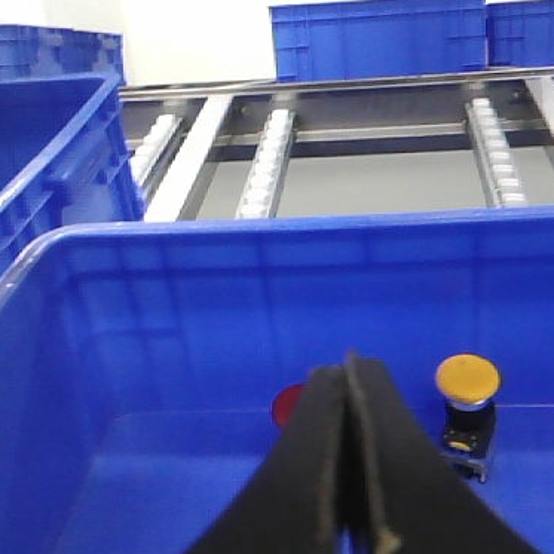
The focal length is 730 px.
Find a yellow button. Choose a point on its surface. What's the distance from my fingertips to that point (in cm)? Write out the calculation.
Where the fingertips would meet: pixel (347, 418), depth ≈ 11.7 cm
Yellow button: pixel (467, 377), depth ≈ 44.1 cm
Forward = object depth - fingertip depth = 44.1 - 11.7 = 32.4 cm
Right of the fingertips ≈ 7.5 cm
Down from the fingertips ≈ 6.3 cm
Straight-line distance = √(forward² + right² + down²) = √(32.4² + 7.5² + 6.3²) = 33.8 cm
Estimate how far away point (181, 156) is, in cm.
92.2
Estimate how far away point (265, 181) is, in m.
0.90
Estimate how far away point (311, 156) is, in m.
1.10
